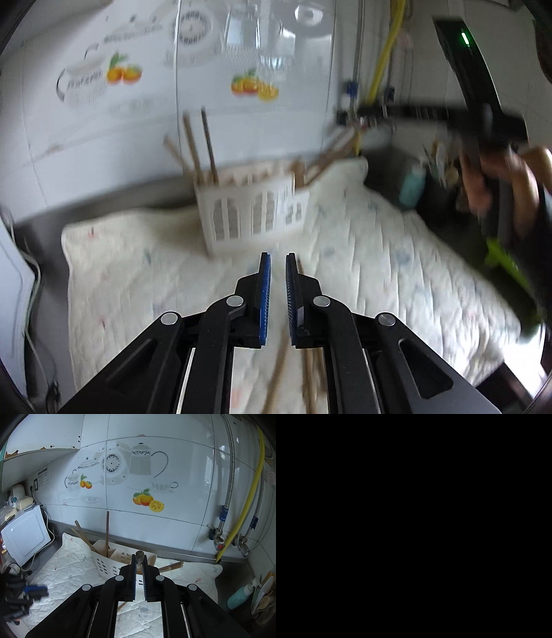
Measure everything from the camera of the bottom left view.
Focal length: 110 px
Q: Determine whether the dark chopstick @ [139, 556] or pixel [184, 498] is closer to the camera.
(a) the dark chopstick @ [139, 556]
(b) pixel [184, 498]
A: (a) the dark chopstick @ [139, 556]
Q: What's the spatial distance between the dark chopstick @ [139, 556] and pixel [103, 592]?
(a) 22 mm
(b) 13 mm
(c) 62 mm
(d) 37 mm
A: (c) 62 mm
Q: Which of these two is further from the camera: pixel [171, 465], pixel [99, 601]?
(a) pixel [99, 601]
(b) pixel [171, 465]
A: (b) pixel [171, 465]
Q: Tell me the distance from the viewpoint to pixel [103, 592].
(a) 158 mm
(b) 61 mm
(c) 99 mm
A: (b) 61 mm
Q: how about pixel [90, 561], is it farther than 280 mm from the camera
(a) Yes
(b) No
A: (a) Yes
